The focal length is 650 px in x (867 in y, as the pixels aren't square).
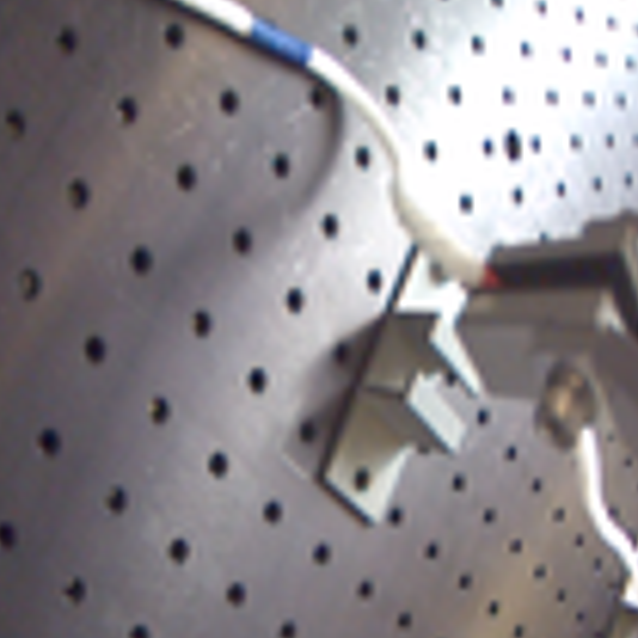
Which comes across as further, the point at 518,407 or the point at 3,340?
the point at 518,407

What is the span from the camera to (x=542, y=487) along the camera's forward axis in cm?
29.5

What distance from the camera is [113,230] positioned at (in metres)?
0.184

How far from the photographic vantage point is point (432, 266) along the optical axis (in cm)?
24.6

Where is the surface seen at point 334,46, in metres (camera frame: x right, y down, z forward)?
(0.005, -0.074, 0.225)

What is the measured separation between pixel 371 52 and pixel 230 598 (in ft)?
0.517

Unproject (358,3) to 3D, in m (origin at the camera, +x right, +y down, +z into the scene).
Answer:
(0.014, -0.089, 0.231)

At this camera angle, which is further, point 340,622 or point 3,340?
point 340,622

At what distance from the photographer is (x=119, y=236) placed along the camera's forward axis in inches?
7.28

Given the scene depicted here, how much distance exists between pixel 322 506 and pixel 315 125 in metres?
0.100

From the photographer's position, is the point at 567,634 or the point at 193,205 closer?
the point at 193,205

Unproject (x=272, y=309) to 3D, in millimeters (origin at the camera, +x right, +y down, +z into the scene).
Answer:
(-15, -2, 214)

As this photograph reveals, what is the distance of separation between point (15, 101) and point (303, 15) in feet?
0.334

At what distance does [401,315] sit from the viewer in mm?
233

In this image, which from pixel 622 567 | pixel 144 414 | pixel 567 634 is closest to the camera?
pixel 144 414

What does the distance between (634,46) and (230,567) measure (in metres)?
0.320

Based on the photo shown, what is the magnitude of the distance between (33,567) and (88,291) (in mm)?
63

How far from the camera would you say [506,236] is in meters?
0.277

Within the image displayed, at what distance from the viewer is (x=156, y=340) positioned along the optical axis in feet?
0.629

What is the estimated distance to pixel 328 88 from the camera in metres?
0.224

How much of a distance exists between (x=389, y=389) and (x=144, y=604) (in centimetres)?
9.8

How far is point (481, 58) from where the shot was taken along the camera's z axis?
0.268 m

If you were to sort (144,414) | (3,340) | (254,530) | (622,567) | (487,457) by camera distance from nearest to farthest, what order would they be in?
(3,340)
(144,414)
(254,530)
(487,457)
(622,567)
